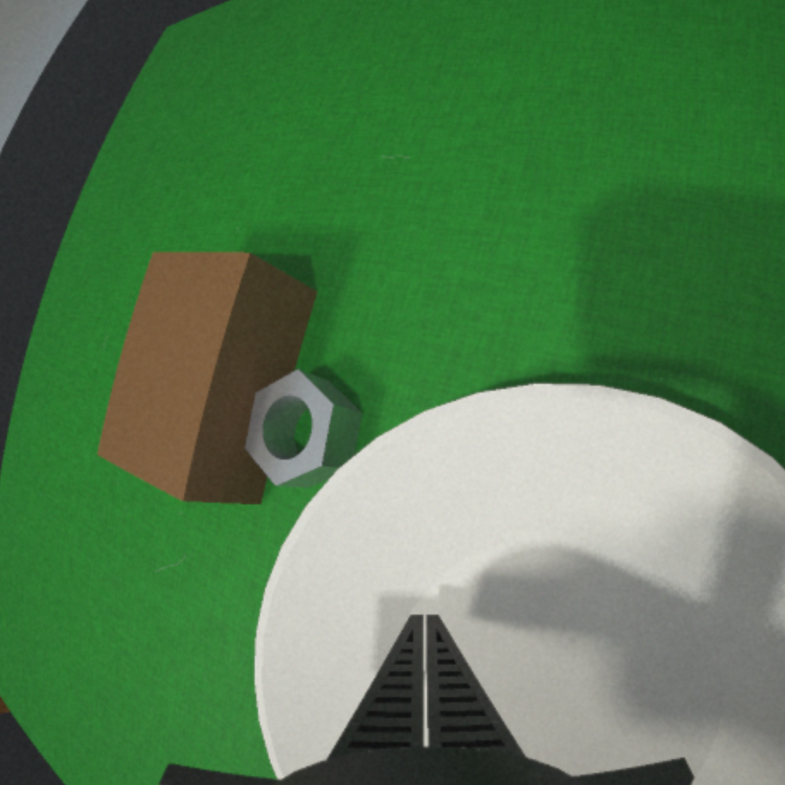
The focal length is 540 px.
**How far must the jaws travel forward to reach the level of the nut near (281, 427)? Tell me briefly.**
Approximately 5.8 centimeters.

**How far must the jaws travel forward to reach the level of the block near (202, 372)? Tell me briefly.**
Approximately 4.3 centimeters.

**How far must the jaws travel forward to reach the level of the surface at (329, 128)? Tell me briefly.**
Approximately 11.4 centimeters.

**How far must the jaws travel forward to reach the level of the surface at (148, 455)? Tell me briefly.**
Approximately 4.2 centimeters.

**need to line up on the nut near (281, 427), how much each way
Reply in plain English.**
4.8 centimeters to the left and 3.8 centimeters up to line up with the nut near (281, 427).

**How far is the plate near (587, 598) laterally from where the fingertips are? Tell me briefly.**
Estimate: 4.3 centimeters to the right.

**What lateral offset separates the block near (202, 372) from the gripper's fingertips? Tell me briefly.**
Estimate: 6.8 centimeters to the left.

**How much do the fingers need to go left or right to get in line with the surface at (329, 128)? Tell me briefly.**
Looks like 3.9 centimeters to the left.

